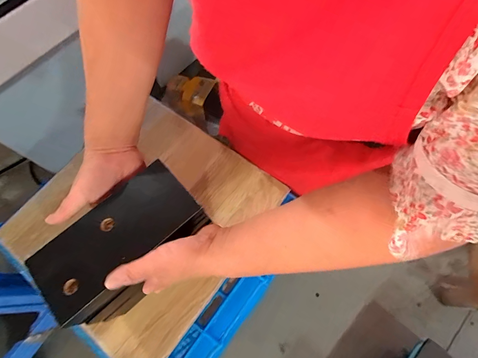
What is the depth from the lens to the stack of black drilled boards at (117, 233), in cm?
34.7
